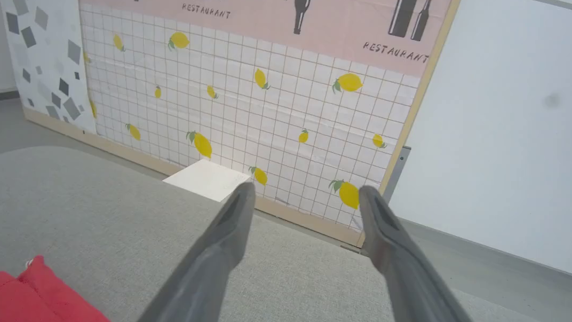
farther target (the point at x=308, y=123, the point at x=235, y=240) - the point at x=308, y=123
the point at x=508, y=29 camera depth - 72.4 cm
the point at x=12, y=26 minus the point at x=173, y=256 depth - 84.7 cm
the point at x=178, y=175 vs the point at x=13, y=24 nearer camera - the point at x=178, y=175
